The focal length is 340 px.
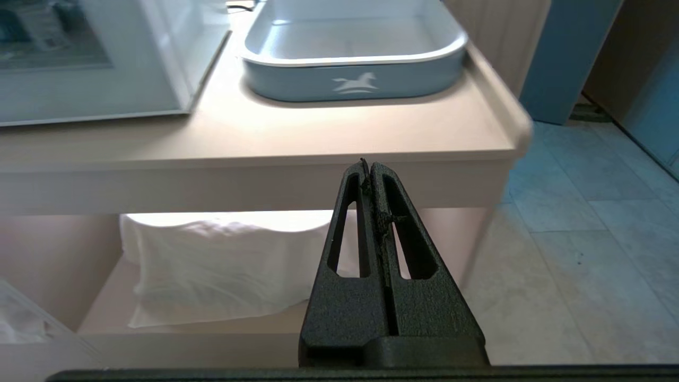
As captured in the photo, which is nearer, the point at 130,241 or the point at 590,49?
the point at 130,241

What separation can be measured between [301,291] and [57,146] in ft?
1.655

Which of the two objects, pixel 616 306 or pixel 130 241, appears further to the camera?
pixel 616 306

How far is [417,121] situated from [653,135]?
6.082ft

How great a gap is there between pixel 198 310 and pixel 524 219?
126.5 centimetres

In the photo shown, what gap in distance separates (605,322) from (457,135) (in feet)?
3.715

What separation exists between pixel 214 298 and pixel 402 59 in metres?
0.650

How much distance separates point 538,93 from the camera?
6.008 feet

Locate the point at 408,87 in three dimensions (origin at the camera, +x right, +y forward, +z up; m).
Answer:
(0.093, 0.480, 0.144)

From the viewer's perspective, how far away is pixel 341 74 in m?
0.465

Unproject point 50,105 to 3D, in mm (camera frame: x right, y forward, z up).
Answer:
(-369, 441, 109)

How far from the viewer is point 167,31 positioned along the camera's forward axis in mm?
416

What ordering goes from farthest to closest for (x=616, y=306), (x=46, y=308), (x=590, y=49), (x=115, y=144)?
(x=590, y=49) > (x=616, y=306) > (x=46, y=308) > (x=115, y=144)

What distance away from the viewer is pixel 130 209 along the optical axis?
474 millimetres

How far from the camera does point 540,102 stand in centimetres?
186.0

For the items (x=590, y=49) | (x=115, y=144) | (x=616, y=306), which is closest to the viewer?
(x=115, y=144)

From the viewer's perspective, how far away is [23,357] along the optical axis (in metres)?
0.841

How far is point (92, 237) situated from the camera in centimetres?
82.2

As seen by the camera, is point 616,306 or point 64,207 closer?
point 64,207

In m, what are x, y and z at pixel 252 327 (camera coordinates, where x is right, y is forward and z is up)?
(-0.198, 0.776, -0.304)

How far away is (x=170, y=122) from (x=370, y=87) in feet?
0.899

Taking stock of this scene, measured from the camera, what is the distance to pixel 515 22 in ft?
3.072

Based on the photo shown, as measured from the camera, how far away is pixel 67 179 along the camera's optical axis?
1.432ft
